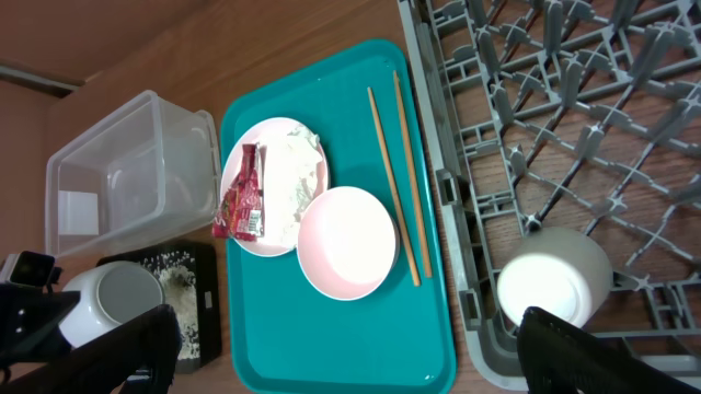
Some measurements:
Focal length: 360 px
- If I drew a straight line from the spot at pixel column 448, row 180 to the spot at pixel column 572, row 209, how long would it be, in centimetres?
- 12.4 cm
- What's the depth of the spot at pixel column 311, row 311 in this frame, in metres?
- 0.442 m
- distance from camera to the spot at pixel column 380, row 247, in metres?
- 0.397 m
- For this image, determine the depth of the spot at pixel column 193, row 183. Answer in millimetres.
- 510 mm
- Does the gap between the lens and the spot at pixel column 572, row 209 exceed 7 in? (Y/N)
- Y
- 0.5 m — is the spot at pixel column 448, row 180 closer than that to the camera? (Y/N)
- Y
